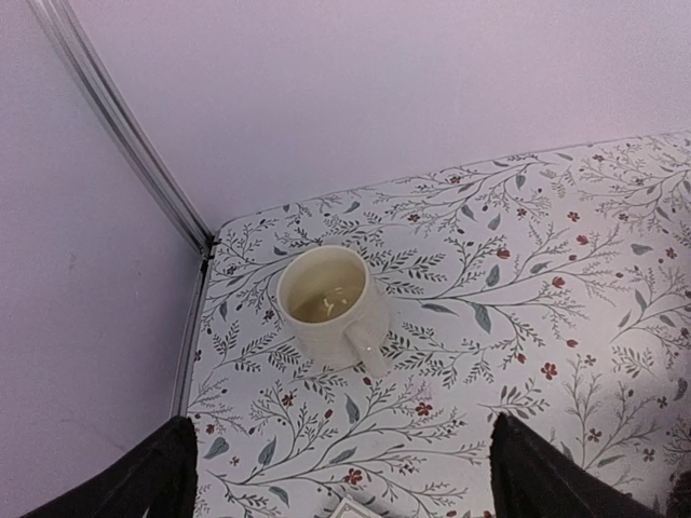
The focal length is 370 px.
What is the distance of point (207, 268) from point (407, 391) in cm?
33.9

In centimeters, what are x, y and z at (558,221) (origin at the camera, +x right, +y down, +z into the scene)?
(27.2, -4.1, 40.8)

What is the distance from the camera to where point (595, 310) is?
0.324m

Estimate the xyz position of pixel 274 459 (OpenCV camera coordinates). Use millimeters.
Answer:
(-66, 201, 319)

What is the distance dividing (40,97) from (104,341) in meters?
0.285

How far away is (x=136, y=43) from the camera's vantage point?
34.8cm

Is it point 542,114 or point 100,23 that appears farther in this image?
point 542,114

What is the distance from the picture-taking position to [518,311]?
353 millimetres

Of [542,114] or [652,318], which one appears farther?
[542,114]

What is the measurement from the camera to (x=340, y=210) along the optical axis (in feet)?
1.701

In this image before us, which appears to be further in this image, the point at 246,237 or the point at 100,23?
the point at 246,237

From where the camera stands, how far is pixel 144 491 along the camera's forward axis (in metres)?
0.062

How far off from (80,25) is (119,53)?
0.068 m

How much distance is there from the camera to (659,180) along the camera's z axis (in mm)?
398

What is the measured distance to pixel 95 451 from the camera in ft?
0.944

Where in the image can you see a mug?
[330,305]

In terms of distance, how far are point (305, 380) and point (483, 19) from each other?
45.8 centimetres

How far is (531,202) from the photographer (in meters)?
0.438
